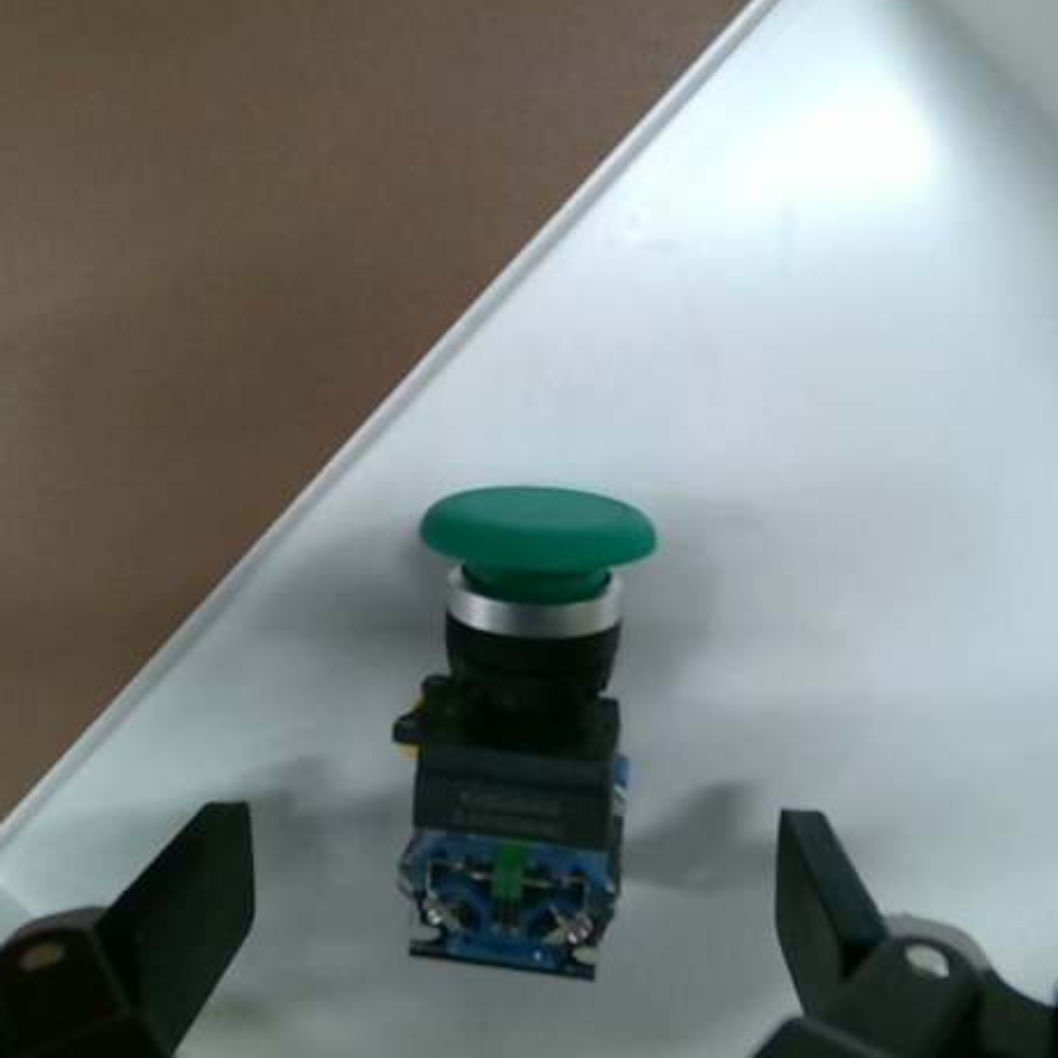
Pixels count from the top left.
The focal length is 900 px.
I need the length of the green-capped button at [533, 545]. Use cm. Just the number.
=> 4.1
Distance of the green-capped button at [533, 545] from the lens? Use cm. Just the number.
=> 15.9
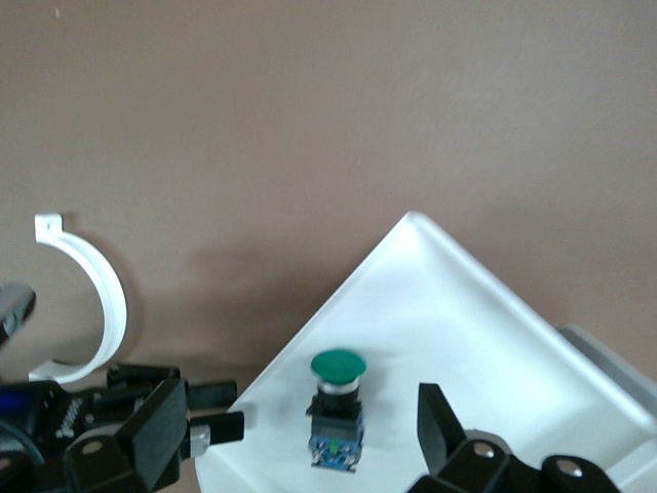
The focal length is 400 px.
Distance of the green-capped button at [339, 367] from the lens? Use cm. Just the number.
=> 28.6
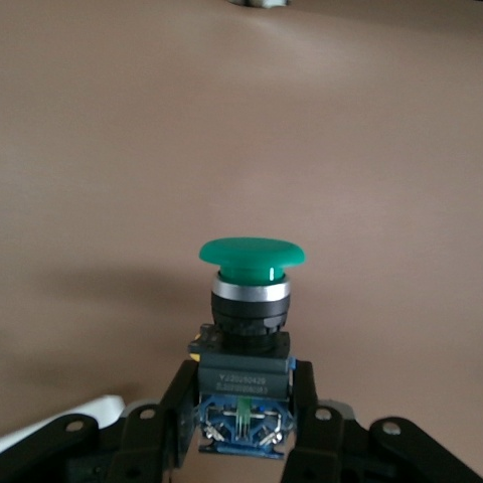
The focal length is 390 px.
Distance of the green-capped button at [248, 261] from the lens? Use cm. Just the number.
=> 14.6
